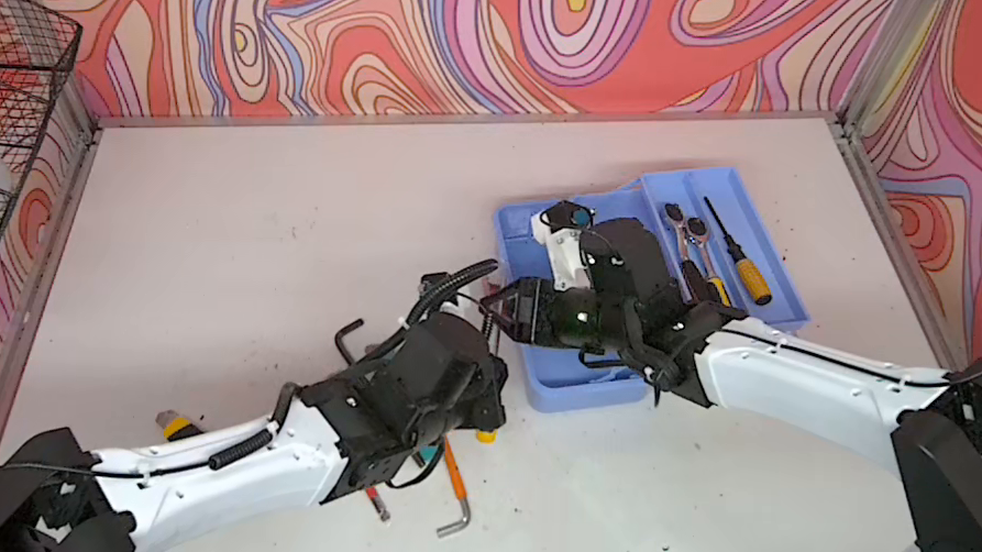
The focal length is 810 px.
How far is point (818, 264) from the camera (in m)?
1.083
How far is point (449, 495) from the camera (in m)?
0.875
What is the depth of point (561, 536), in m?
0.851
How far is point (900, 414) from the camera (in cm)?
49.5
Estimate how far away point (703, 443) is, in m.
0.914
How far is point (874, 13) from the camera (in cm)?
115.8
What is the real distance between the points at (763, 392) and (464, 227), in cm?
55.7
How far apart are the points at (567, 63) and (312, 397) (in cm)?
75.1
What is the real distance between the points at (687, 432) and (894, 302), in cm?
35.6
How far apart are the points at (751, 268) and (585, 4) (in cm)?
44.0
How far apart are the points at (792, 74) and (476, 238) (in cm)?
56.4
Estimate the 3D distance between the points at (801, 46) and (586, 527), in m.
0.774
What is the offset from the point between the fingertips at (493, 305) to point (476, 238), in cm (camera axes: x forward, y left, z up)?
21.4, 0.7, 6.3
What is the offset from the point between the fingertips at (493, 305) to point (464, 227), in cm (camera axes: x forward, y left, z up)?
22.0, 2.3, 7.8
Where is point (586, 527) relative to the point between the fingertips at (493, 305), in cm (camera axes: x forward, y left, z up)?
-2.9, -9.7, -23.2
